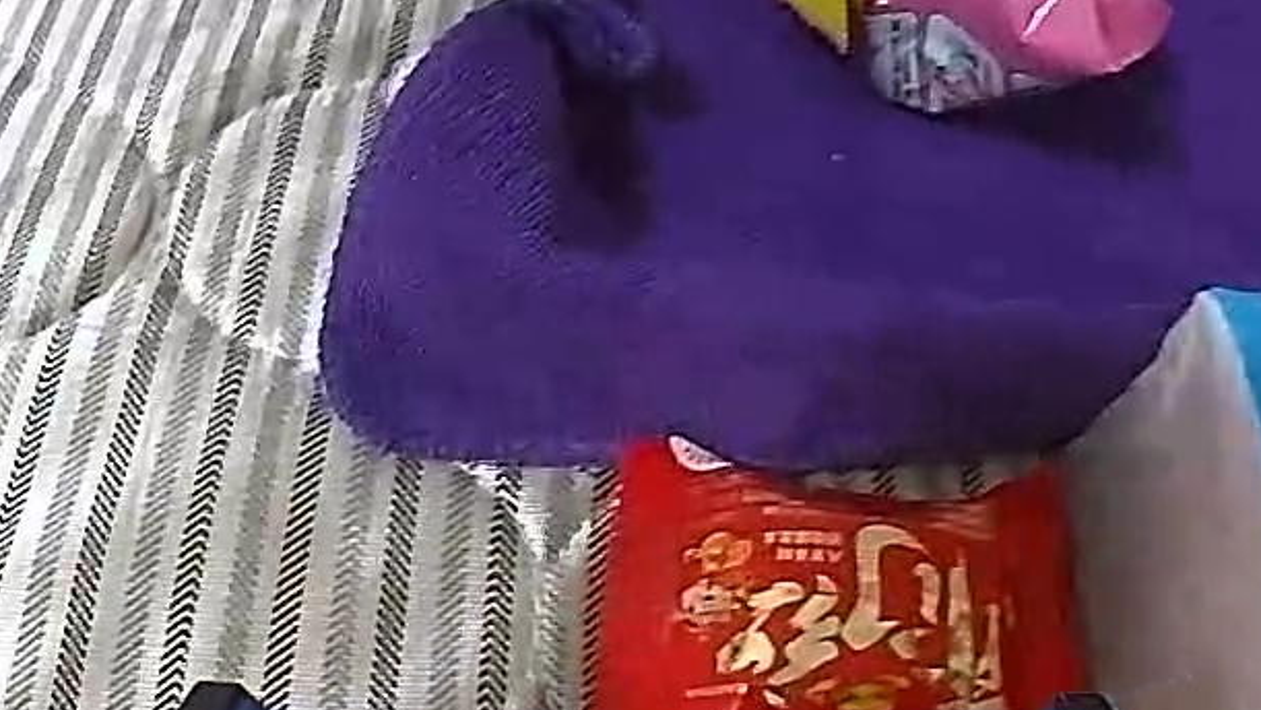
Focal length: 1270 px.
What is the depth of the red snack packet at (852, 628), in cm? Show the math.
Real size ≈ 7.2 cm
Edges: (596, 611), (1076, 643)
Apparent size = √((1076 − 596)² + (643 − 611)²) = 481 px
Distance = focal length × real size / apparent size = 1270 × 7.2 / 481 = 19.0 cm
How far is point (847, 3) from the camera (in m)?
0.221
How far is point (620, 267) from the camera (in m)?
0.179
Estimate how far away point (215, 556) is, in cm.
18.6
